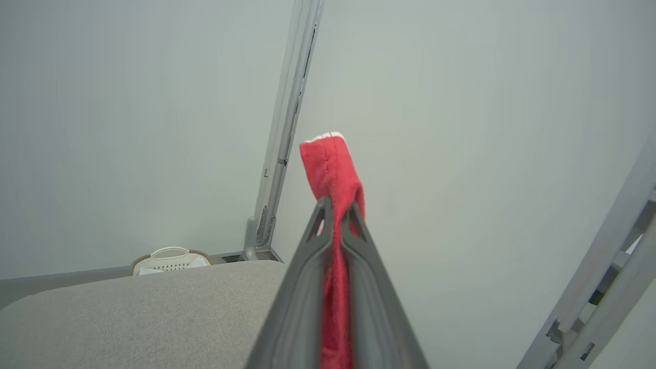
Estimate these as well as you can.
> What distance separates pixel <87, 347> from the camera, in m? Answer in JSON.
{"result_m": 0.313}
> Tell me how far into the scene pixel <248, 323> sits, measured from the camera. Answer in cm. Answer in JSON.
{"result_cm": 41.9}
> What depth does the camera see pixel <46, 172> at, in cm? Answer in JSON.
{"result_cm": 53.6}
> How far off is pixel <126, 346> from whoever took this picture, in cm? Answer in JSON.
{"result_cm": 32.7}
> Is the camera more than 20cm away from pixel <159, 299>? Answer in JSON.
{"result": true}
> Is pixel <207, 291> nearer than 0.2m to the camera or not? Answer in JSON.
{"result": false}
